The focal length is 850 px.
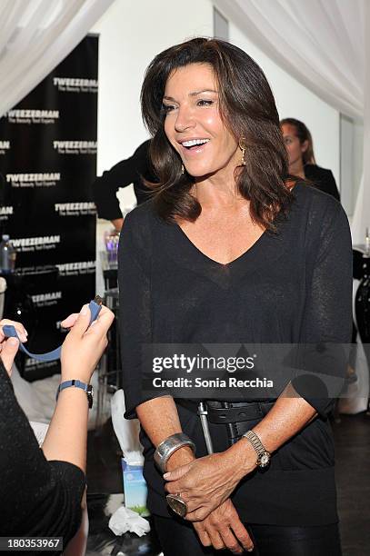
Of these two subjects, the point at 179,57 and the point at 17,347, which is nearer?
the point at 17,347

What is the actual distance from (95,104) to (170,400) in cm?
434

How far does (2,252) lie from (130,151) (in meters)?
1.81

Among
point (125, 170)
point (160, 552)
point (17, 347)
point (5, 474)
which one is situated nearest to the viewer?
point (5, 474)

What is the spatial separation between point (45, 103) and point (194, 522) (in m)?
4.28

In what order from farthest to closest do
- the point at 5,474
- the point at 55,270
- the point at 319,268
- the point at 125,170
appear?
the point at 55,270 > the point at 125,170 > the point at 319,268 > the point at 5,474

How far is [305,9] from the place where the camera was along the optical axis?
481cm

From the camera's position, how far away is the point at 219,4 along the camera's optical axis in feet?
16.0

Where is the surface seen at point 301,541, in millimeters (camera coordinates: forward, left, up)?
(1626, -222, -503)

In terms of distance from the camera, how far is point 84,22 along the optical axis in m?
4.68

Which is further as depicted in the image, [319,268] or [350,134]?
[350,134]

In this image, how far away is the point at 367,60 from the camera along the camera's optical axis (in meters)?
4.90

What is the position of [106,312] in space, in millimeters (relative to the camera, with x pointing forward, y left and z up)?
(1405, 129, -58)

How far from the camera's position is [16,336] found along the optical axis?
4.77ft

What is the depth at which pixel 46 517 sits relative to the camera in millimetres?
1125

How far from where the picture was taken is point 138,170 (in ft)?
12.5

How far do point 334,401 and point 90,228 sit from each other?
4.26 m

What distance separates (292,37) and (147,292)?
3.57 m

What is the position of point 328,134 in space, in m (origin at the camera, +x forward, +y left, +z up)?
(6.33, -1.06, 1.06)

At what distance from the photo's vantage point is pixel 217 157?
1772 millimetres

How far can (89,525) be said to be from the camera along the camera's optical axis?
272 cm

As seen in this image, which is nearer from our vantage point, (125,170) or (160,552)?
(160,552)

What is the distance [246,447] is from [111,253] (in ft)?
10.8
